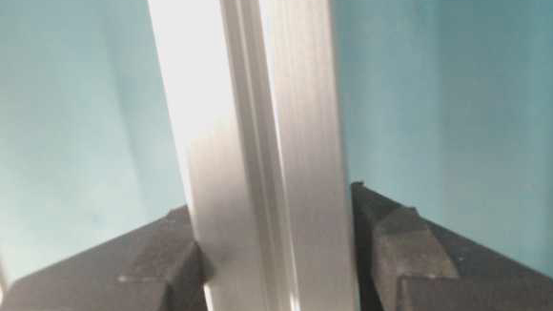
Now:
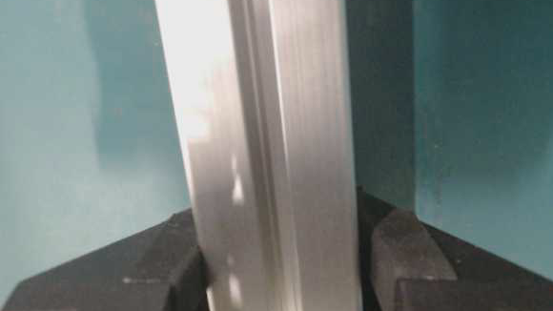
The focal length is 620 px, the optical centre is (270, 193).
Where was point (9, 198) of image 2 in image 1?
hidden
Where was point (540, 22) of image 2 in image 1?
out of view
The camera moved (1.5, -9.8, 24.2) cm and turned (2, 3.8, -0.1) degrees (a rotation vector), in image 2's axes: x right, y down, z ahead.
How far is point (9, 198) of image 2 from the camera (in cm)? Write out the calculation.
Same point in image 1: hidden, so can't triangulate
Depth by eye: about 16.9 cm
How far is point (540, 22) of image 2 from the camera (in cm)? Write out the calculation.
Same point in image 1: out of view, so can't triangulate
Depth by eye: about 15.0 cm
